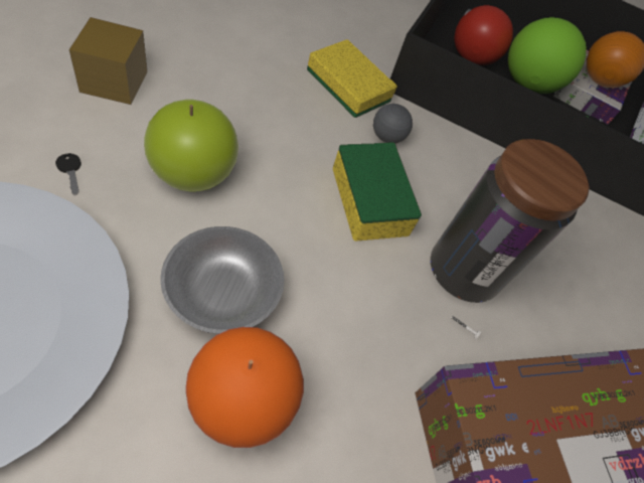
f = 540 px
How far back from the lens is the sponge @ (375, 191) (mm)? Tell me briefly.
Roughly 479 millimeters.

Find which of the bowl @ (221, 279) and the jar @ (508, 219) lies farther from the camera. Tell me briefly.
I think the bowl.

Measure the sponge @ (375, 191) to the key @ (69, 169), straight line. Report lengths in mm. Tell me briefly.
270 millimeters

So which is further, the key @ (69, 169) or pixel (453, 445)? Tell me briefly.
The key @ (69, 169) is farther.

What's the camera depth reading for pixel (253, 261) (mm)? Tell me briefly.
I'd say 447 millimeters.

